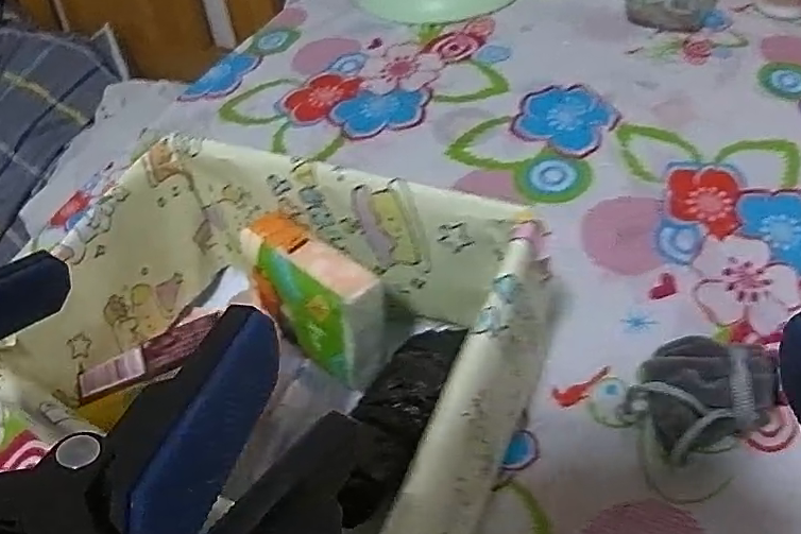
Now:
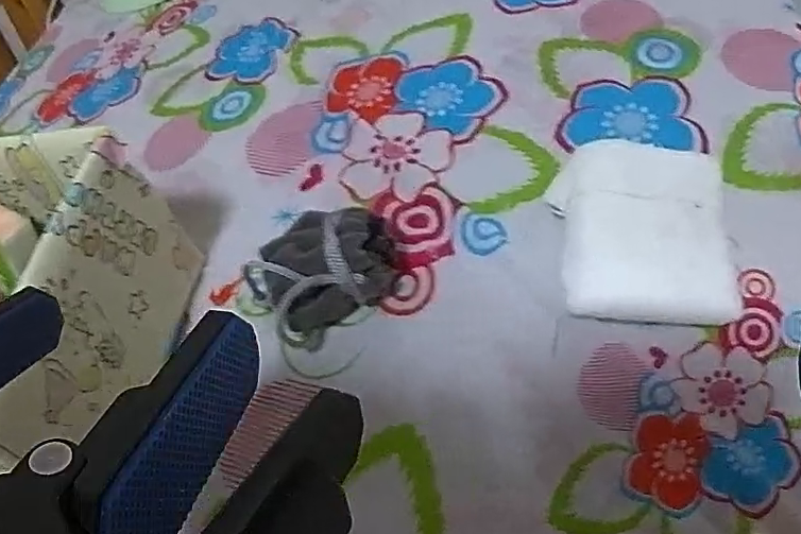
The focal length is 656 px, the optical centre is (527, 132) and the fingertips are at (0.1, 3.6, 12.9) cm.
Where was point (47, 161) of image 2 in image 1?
[419, 220]
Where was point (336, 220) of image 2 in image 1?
[744, 356]
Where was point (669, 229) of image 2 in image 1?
out of view
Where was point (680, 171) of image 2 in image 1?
out of view
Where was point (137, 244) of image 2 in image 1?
[529, 342]
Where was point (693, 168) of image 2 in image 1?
out of view
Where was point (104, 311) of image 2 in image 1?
[499, 417]
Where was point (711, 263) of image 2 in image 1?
out of view
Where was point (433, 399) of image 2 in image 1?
out of view
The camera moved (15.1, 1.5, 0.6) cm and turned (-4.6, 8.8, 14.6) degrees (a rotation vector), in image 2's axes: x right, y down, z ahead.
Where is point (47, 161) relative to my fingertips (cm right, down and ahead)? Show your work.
Match in image 1: (419, 220)
Lens distortion: too large to triangulate
Estimated depth ≈ 24.8 cm
Right of the camera ≈ -22.6 cm
Down from the camera ≈ 1.4 cm
Offset = (right, down, depth) − fingertips = (-22.6, 1.4, 24.8) − (0.1, 3.6, 12.9) = (-22.7, -2.2, 11.9) cm
Between the fingers? no
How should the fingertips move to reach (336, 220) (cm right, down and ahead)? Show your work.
Match in image 1: (744, 356)
Lens distortion: too large to triangulate
Estimated depth ≈ 27.1 cm
Right of the camera ≈ -8.2 cm
Down from the camera ≈ 3.8 cm
Offset = (right, down, depth) − fingertips = (-8.2, 3.8, 27.1) − (0.1, 3.6, 12.9) = (-8.3, 0.2, 14.2) cm
Between the fingers? no
